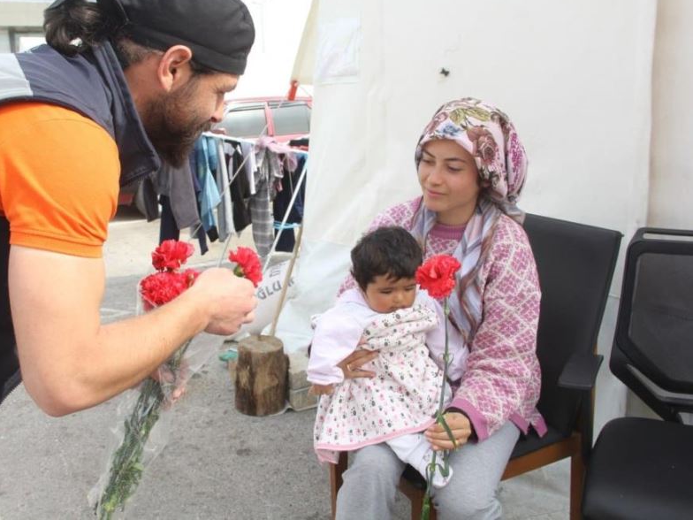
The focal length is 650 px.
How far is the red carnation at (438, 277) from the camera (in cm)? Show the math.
Edge pixels: (439, 254), (439, 300)
True size ≈ 11.2 cm
Size in the image = 300 - 254 = 46 px
Depth = focal length × true size / size in the image = 650 × 11.2 / 46 = 158.3 cm
